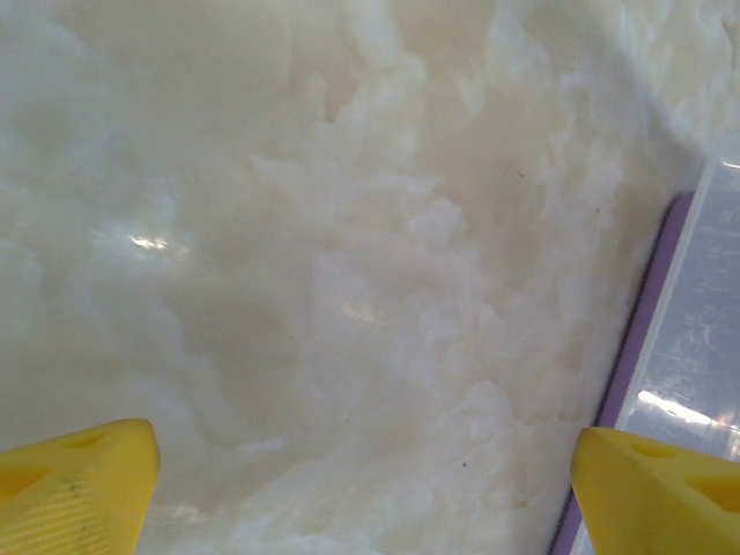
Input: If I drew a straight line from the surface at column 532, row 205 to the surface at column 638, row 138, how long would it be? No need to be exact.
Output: Close to 3 in.
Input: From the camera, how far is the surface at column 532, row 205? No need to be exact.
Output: 7 in from the camera.
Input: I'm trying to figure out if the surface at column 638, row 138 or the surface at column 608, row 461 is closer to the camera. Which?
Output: The surface at column 608, row 461 is nearer the lens.
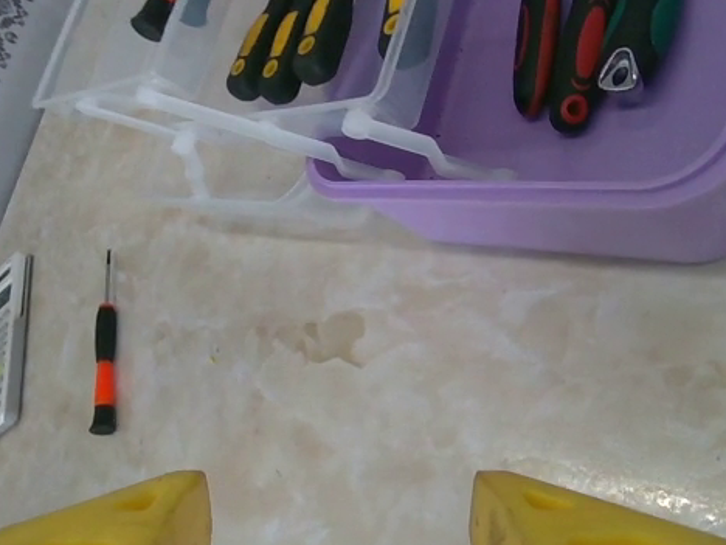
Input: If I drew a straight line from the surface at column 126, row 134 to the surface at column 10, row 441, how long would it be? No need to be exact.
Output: Close to 11 in.
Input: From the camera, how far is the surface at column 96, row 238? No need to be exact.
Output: 19 in from the camera.
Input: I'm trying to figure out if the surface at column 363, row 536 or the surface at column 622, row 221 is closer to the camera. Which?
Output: The surface at column 622, row 221 is nearer the lens.
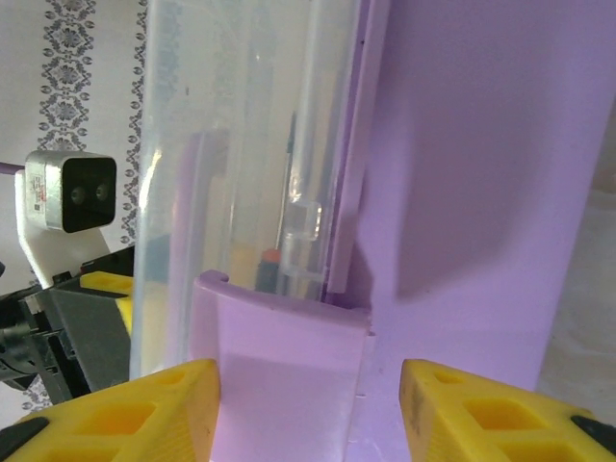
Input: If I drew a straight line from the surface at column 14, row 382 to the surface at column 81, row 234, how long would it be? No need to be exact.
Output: Close to 4 in.
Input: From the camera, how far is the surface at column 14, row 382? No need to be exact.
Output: 10 in from the camera.
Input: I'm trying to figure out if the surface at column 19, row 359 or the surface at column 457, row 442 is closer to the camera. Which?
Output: The surface at column 457, row 442 is nearer the lens.
